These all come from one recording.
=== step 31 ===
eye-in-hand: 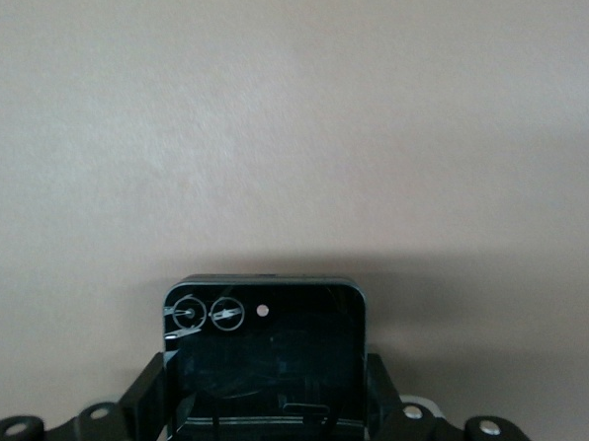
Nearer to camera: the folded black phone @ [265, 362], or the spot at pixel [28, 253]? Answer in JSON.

{"value": "folded black phone @ [265, 362]"}

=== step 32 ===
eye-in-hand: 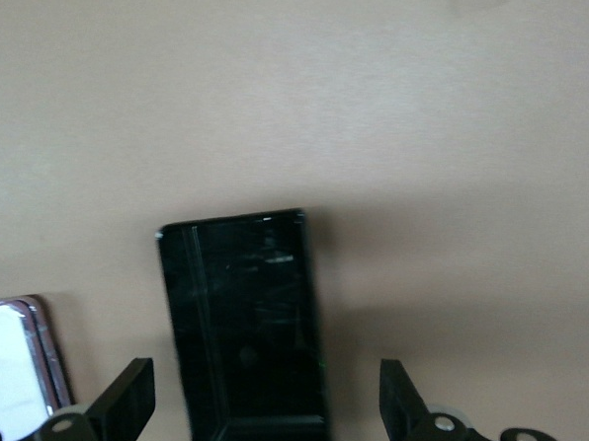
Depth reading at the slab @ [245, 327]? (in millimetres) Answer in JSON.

{"value_mm": 171}

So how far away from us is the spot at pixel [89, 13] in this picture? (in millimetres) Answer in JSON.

{"value_mm": 176}

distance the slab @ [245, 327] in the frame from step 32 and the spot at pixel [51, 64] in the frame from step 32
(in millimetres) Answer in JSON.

{"value_mm": 155}

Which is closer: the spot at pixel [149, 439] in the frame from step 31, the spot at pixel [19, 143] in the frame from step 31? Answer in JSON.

{"value": "spot at pixel [149, 439] in the frame from step 31"}

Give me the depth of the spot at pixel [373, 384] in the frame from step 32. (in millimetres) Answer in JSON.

{"value_mm": 189}

